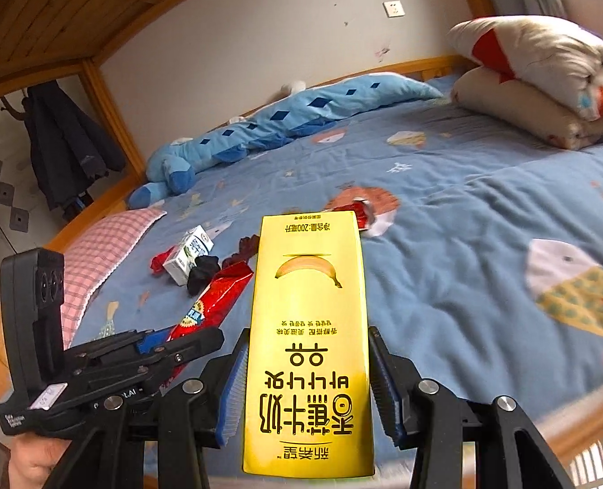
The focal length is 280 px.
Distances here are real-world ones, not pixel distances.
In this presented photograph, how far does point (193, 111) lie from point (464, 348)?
1470mm

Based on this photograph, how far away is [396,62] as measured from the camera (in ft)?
3.508

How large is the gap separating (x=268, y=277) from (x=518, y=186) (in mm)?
387

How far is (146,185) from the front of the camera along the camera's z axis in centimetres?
114.4

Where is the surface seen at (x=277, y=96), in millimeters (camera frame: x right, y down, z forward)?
(-118, -719, 1198)

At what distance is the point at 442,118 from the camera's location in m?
0.733

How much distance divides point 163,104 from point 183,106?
124 millimetres

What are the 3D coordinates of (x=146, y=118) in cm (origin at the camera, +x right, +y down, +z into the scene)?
(-85.0, -70.8, 123.6)

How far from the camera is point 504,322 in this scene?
190 millimetres

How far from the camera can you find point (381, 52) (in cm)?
104.8

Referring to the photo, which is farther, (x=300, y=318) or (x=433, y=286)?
(x=433, y=286)

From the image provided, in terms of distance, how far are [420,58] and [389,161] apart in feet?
3.164

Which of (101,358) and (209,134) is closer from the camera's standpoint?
(101,358)

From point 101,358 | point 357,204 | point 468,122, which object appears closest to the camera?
point 101,358

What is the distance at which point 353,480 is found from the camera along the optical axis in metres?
0.158

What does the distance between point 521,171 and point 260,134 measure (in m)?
1.012

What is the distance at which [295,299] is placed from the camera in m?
0.113

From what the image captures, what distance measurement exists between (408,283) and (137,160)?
61.39 inches

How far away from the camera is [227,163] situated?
3.861 ft

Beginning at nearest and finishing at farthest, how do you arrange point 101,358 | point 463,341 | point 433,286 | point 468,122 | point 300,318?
1. point 300,318
2. point 101,358
3. point 463,341
4. point 433,286
5. point 468,122

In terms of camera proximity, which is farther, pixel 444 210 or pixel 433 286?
pixel 444 210

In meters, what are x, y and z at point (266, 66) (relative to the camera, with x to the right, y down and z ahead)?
(-0.171, -0.857, 1.115)

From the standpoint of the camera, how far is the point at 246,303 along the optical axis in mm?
344
